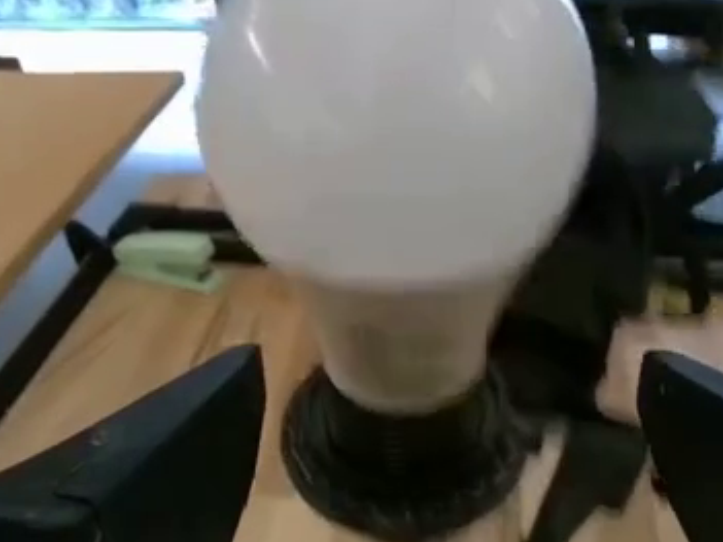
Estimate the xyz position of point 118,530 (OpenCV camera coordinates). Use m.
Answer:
(-0.023, 0.024, 0.063)

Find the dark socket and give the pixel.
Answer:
(402, 442)

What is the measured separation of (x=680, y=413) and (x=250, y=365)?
6.1 cm

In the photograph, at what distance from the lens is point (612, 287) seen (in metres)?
0.271

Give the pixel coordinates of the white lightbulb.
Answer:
[402,112]

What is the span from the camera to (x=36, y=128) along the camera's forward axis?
0.886 metres

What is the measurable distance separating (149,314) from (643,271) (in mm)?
542

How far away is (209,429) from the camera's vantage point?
0.271ft

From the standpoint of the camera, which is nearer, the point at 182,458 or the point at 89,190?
the point at 182,458

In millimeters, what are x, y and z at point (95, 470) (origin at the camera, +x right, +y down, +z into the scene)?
(-26, 19, 65)

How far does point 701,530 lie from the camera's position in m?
0.087

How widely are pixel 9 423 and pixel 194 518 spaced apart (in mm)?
592

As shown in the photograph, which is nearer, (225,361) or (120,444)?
(120,444)

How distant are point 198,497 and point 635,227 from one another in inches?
8.87

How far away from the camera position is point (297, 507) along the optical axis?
516mm

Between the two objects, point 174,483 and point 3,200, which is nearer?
point 174,483

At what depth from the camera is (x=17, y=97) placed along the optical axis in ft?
3.176

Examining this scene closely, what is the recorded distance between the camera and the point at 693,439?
0.289ft

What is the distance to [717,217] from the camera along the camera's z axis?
706mm
